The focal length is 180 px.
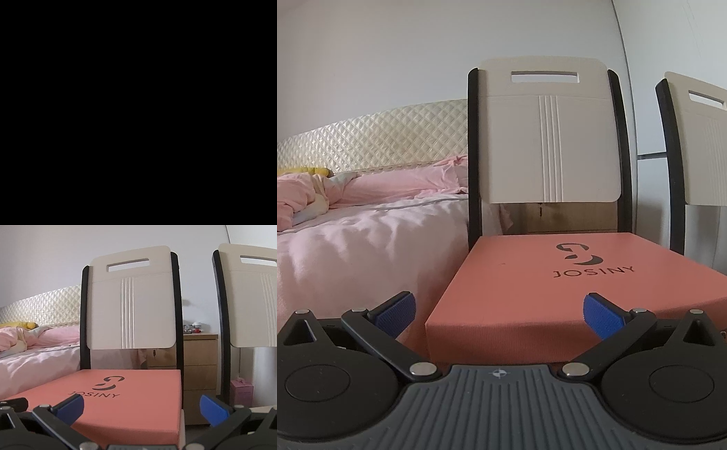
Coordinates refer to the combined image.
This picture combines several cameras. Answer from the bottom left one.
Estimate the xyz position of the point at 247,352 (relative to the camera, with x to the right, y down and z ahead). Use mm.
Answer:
(766, 94, 1097)

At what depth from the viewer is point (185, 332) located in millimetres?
1202

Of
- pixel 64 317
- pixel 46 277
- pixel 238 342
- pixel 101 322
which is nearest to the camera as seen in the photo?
pixel 238 342

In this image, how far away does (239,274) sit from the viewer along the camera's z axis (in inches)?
18.02

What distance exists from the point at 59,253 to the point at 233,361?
1.924 metres

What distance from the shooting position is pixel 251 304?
17.49 inches

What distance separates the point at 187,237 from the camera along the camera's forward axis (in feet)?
4.311

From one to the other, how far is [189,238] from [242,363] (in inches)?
43.71

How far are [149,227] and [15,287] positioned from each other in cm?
165.9

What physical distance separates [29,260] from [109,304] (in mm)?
1847

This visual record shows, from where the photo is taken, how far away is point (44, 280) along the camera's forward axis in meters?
1.633

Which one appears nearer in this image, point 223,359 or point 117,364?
point 223,359

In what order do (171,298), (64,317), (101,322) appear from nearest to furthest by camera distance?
1. (171,298)
2. (101,322)
3. (64,317)

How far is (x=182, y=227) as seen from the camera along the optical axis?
132.1cm

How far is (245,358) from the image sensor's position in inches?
44.41

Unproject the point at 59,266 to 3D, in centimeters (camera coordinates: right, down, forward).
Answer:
(-79.1, -72.4, 159.1)

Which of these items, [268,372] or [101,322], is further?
[268,372]

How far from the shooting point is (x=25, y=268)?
1.716m

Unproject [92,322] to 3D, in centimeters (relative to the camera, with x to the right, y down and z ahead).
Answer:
(-15.2, -5.2, 58.4)

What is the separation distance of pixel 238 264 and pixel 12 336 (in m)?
1.138

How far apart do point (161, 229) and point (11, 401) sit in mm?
1617

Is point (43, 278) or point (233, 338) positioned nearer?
point (233, 338)

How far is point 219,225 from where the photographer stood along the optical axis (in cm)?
123.6
